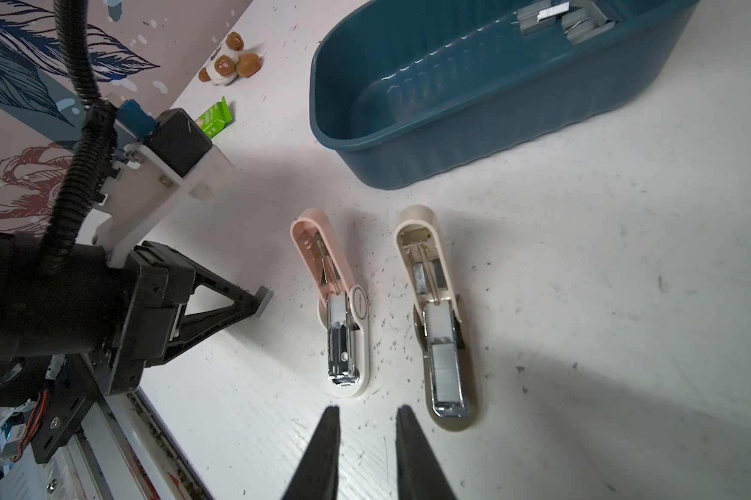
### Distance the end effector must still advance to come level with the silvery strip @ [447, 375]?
approx. 4.9cm

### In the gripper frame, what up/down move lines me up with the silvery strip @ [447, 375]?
down 3.7cm

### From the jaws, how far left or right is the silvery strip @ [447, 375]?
right 4.4cm

